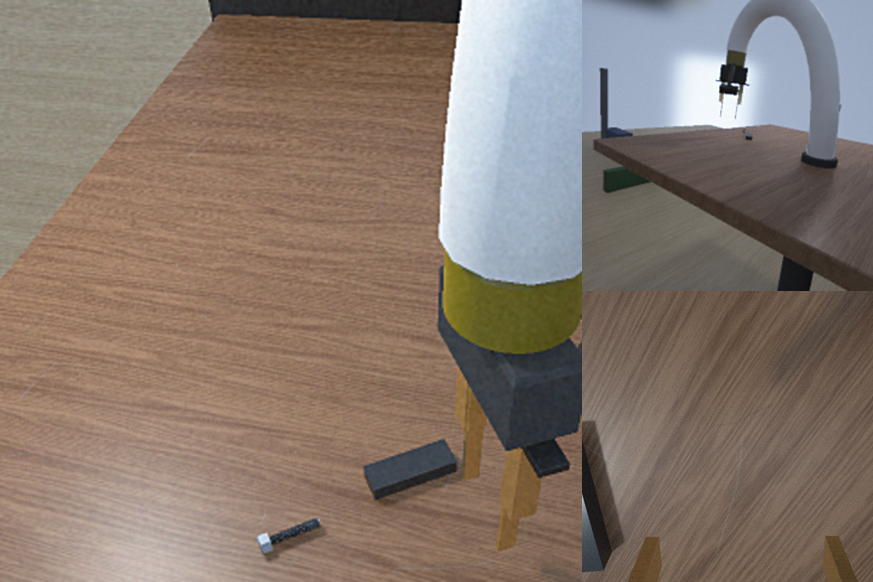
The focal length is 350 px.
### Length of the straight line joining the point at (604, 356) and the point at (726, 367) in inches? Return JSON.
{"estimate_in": 2.0}

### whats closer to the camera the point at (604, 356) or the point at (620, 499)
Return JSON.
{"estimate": "point at (604, 356)"}

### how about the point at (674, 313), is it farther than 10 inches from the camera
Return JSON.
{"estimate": false}

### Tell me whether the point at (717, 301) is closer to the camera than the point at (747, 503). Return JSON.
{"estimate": true}

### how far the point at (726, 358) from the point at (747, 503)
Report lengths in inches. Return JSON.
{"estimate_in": 2.9}

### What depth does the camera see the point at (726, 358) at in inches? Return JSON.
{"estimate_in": 5.7}

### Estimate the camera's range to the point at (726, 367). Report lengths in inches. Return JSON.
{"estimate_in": 5.8}

